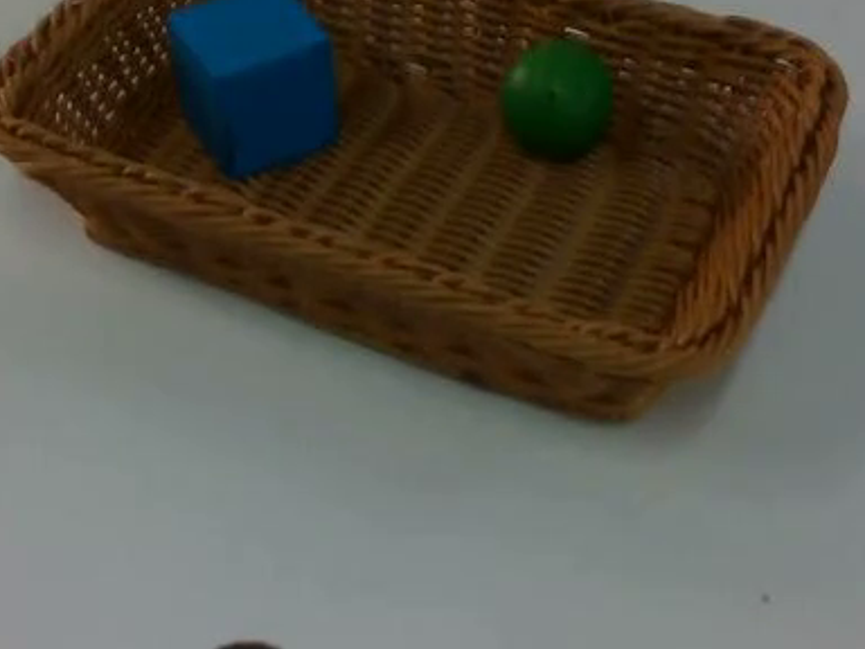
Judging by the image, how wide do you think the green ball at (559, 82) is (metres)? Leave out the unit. 0.044
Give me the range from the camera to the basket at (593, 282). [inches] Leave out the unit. 19.9
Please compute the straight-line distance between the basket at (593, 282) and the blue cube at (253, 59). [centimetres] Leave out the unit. 15.2
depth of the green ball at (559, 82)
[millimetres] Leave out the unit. 529
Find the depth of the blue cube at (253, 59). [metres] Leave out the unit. 0.515
